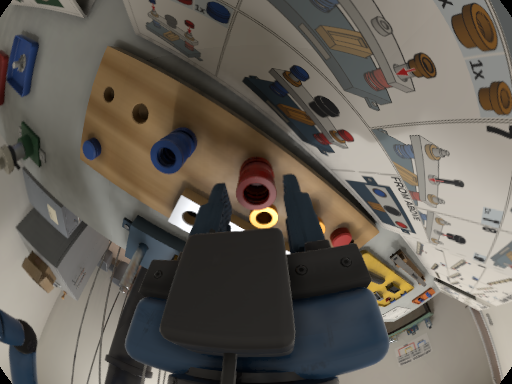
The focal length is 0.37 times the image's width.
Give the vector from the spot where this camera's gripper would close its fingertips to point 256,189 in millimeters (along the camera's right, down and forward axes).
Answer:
(0, -3, 25)

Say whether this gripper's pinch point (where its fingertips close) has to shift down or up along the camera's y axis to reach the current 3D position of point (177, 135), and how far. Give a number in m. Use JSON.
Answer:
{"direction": "up", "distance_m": 0.048}

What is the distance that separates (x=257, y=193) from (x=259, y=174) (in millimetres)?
30

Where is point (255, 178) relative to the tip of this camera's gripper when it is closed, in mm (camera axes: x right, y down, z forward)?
(0, -11, -12)

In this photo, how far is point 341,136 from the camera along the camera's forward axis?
124mm

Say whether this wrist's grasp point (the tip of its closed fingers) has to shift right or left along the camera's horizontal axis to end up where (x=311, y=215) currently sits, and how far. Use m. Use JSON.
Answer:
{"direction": "right", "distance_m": 0.031}

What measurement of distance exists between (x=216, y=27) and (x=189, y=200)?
16.2 centimetres

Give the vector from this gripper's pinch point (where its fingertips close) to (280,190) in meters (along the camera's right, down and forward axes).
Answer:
(0.027, -0.002, 0.044)

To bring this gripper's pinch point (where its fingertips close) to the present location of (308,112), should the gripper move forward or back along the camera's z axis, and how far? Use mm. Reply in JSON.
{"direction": "back", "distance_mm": 35}

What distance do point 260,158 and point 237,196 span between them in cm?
4.7

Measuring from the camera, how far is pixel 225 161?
18.4cm

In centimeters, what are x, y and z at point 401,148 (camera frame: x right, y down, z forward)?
(8.9, -2.7, 8.8)

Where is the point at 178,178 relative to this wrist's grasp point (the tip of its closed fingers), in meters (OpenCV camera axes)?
(-0.086, -0.015, 0.036)

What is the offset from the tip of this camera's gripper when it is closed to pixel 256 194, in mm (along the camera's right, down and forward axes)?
(0, 2, 17)

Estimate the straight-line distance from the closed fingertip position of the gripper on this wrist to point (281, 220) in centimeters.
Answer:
8.2

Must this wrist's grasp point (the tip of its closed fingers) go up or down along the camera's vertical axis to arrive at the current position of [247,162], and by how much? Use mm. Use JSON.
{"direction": "up", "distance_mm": 28}

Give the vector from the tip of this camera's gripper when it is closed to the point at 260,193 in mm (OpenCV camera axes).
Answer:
(4, 1, 18)

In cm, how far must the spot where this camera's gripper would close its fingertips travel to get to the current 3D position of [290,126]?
6.8

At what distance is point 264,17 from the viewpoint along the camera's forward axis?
0.06 m

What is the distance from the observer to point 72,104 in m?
0.15
